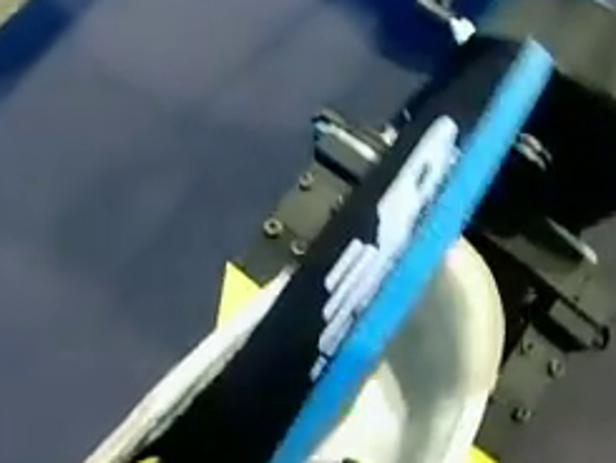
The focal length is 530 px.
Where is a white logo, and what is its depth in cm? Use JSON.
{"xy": [365, 265], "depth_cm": 11.3}
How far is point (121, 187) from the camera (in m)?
0.272
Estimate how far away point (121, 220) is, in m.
0.264
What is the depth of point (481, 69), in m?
0.109
